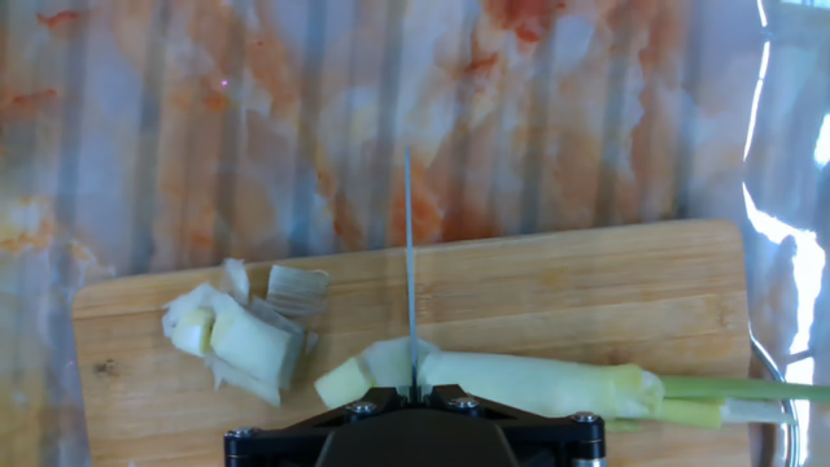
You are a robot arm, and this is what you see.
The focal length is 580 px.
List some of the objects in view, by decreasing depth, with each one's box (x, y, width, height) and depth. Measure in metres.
wooden cutting board: [74, 221, 676, 246], 0.301 m
cut white onion piece: [267, 266, 64, 51], 0.291 m
cut white onion piece: [361, 337, 79, 51], 0.290 m
cut white onion piece: [205, 355, 76, 52], 0.287 m
cut white onion piece: [419, 352, 245, 67], 0.286 m
cut white onion piece: [314, 355, 61, 54], 0.284 m
cut white onion piece: [219, 258, 31, 47], 0.283 m
cut white onion piece: [162, 283, 58, 56], 0.277 m
cut white onion piece: [210, 294, 93, 94], 0.277 m
cut white onion piece: [171, 307, 43, 50], 0.275 m

